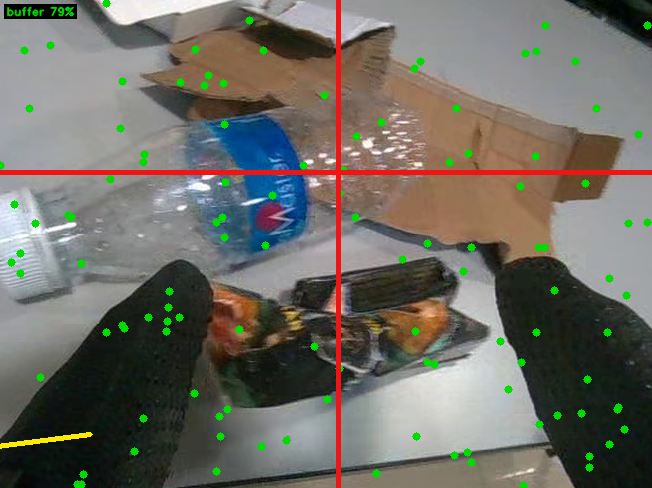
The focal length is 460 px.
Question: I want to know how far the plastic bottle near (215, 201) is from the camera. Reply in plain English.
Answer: Close to 14.7 centimetres.

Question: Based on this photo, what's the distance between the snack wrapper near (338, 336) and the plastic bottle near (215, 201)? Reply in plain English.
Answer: Somewhere around 5.9 centimetres.

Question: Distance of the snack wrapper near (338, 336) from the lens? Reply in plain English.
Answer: About 12.7 centimetres from the camera.

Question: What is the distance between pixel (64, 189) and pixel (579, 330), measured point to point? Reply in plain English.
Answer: ~14.1 centimetres

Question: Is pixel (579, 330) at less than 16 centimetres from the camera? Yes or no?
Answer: yes

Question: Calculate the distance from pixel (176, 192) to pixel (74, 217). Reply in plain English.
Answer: About 3.0 centimetres apart.

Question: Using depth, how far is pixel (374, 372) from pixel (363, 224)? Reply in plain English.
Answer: Somewhere around 9.3 centimetres.

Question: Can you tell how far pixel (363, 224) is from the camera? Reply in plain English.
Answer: I'd estimate 22.2 centimetres.

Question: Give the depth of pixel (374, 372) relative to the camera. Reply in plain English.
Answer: Looks like 14.4 centimetres.

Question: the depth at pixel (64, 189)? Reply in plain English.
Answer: About 13.9 centimetres from the camera.

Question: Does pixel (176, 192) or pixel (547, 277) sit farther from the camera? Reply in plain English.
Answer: I'd go with pixel (176, 192).

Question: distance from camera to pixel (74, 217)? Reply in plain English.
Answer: That's 13.2 centimetres.

